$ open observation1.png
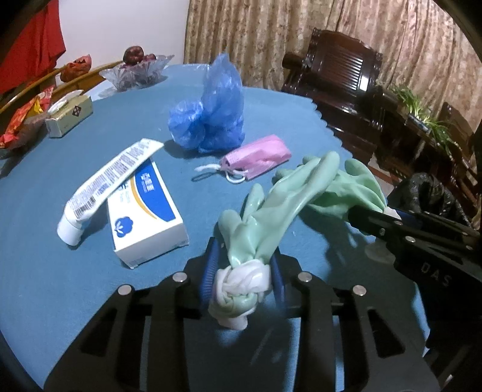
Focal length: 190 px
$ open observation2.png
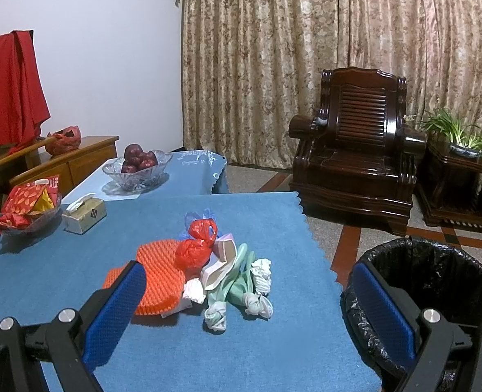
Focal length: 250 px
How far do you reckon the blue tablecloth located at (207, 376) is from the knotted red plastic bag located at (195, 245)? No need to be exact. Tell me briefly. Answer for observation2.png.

197 mm or so.

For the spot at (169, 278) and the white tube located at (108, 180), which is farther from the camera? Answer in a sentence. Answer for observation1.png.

The white tube located at (108, 180) is more distant.

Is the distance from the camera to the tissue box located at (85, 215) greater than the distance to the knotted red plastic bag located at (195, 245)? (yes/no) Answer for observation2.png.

Yes

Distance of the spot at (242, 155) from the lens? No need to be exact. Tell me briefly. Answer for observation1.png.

191 mm.

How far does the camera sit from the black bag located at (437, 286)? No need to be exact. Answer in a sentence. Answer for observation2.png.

Its depth is about 400 mm.

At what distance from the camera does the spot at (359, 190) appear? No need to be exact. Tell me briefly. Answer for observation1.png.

Somewhere near 132 mm.

